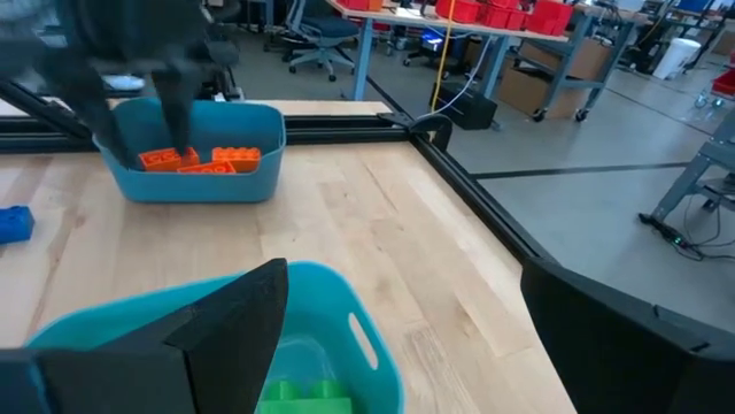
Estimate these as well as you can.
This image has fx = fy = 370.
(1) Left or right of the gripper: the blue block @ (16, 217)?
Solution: From what I can see, left.
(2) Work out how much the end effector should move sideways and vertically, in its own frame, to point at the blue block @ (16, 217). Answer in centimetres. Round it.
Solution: Move the gripper 35 cm left and 8 cm down.
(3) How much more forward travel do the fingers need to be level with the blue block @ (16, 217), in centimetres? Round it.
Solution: About 24 cm, forward only.
